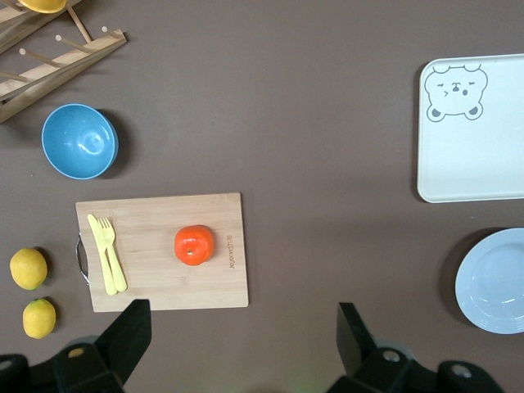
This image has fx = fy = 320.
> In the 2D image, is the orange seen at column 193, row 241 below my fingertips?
No
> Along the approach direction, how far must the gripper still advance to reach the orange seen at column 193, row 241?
40.6 centimetres
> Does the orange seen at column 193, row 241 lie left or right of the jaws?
Left
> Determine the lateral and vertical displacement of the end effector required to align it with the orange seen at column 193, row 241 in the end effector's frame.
Left: 11.8 centimetres and down: 4.8 centimetres
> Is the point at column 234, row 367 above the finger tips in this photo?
No
